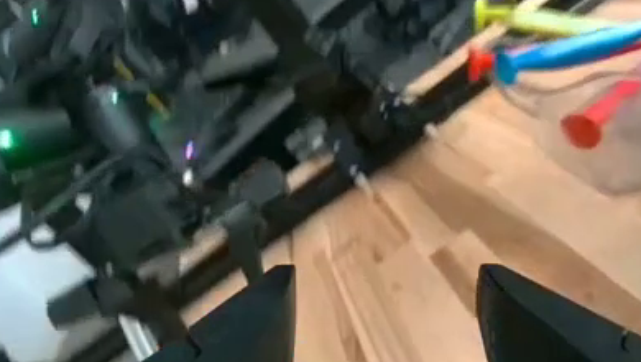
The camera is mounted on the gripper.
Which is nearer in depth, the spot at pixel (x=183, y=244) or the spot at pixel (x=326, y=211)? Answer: spot at pixel (x=183, y=244)
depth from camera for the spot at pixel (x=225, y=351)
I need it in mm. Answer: 69
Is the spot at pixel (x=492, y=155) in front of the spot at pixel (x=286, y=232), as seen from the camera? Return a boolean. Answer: true
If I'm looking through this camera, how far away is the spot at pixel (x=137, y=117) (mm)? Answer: 379
